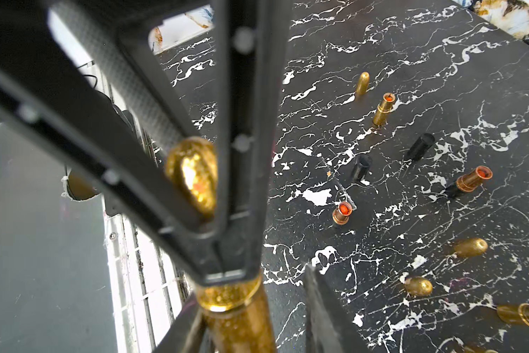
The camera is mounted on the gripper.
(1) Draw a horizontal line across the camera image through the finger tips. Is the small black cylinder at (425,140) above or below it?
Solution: Above
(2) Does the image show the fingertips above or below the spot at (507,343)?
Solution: Above
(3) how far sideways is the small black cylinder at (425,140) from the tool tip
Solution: 229 millimetres right
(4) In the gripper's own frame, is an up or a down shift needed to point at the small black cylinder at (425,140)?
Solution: Down
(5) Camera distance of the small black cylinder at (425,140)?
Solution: About 334 millimetres
